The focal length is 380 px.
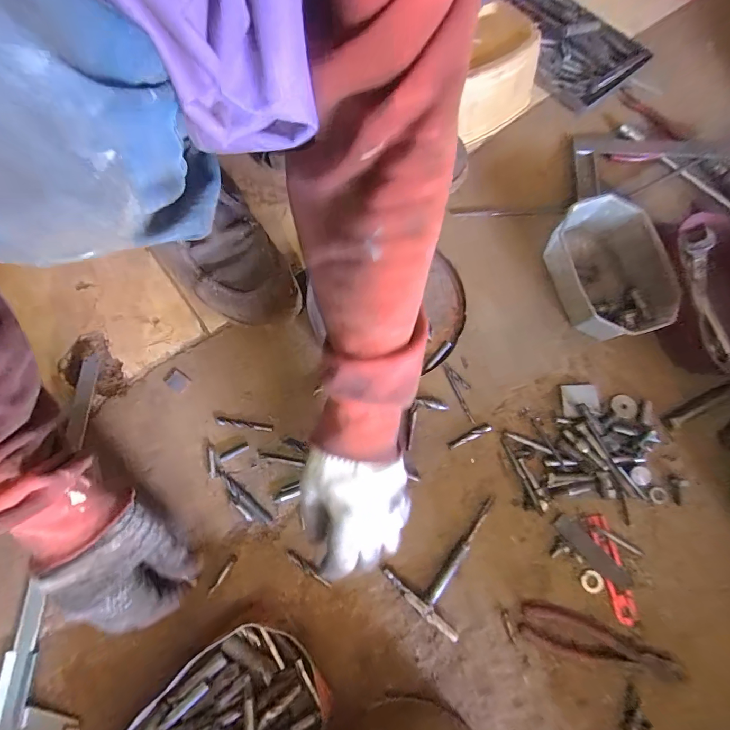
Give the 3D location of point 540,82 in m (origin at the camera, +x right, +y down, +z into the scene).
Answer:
(0.254, -0.409, 0.545)

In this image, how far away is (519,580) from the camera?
0.423 meters

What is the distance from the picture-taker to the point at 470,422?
47.5cm

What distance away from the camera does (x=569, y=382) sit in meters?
0.485

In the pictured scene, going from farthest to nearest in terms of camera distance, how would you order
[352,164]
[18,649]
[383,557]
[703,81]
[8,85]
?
[703,81], [18,649], [383,557], [352,164], [8,85]

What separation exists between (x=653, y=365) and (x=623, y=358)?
47 millimetres

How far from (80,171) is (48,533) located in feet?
1.060

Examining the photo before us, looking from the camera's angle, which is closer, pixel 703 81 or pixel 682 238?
pixel 682 238

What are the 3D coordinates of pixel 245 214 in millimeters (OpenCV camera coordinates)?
(-143, -180, 451)

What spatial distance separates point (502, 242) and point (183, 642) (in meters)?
0.615

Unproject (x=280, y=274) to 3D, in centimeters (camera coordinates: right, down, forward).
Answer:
(-10.0, -10.7, 44.6)

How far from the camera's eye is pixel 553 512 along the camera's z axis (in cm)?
44.3

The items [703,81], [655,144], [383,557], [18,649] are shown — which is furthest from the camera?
[703,81]

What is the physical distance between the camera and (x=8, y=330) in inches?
12.53

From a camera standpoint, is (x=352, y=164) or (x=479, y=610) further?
(x=479, y=610)

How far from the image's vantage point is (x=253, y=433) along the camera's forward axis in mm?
456

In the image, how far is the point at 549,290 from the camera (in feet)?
1.667

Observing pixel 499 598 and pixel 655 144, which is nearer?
pixel 499 598

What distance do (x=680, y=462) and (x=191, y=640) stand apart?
60.1cm

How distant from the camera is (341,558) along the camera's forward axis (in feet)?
1.069

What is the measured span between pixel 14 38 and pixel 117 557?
0.360 meters

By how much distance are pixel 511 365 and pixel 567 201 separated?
0.797 feet

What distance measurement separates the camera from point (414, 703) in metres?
0.396
